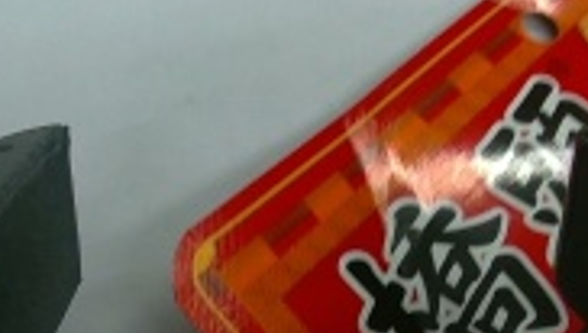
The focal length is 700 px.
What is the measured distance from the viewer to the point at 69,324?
0.109 meters

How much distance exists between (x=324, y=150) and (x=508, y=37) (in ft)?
0.154

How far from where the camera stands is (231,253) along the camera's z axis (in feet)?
0.354

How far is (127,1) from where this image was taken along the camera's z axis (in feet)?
0.438

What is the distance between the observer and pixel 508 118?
130 millimetres

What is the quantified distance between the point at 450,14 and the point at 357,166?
0.142 feet

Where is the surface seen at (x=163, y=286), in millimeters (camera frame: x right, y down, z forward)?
(-22, 20, 114)

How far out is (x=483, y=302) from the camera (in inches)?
4.45

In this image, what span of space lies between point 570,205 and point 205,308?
5.4 centimetres

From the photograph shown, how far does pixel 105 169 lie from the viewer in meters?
0.120

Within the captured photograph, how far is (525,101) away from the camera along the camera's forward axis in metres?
0.132

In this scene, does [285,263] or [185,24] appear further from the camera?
[185,24]

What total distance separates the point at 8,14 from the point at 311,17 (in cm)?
5.7

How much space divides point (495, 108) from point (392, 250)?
0.036m

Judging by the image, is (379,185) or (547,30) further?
(547,30)

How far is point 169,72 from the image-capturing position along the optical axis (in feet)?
0.423

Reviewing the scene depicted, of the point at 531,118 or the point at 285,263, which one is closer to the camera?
the point at 285,263

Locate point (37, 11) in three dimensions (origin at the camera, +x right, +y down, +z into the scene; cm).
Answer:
(-4.8, -2.9, 13.0)

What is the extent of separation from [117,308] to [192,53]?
4.9cm

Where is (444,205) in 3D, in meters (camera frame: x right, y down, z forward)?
(0.025, 0.007, 0.120)

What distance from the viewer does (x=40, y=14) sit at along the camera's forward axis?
130mm
